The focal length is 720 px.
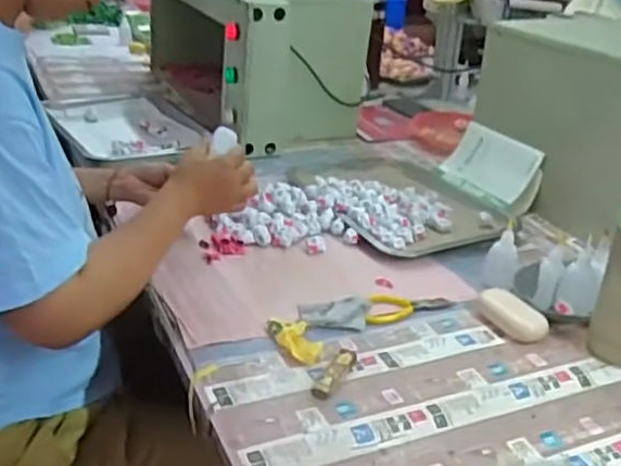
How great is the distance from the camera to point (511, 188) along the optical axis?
3.691 ft

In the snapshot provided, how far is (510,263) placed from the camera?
0.91 m

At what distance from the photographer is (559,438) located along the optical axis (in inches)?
28.04

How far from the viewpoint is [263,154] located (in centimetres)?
127.7

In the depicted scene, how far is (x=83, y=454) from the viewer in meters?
0.83

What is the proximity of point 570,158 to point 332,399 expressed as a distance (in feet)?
1.86

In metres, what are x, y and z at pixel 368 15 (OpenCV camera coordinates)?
(0.107, -0.402, 1.319)

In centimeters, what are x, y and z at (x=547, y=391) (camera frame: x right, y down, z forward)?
(24.9, 16.7, 75.1)

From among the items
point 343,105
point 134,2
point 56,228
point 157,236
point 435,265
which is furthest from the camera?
point 134,2

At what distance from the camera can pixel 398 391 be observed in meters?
0.73

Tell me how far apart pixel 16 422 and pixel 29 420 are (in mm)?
14

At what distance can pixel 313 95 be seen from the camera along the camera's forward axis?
1.33 metres

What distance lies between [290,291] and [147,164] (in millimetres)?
306

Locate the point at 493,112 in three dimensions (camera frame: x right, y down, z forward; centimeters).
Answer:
(30.9, -20.4, 120.6)

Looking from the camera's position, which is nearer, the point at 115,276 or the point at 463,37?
the point at 115,276

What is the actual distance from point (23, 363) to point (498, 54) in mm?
854

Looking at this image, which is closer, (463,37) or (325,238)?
(325,238)

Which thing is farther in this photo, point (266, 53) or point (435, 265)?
point (266, 53)

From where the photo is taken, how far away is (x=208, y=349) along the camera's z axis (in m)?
0.77

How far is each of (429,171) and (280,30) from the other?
0.35 m

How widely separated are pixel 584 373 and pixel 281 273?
0.38 meters

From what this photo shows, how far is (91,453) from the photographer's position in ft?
2.73

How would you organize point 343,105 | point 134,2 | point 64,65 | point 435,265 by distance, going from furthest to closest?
point 134,2 → point 64,65 → point 343,105 → point 435,265
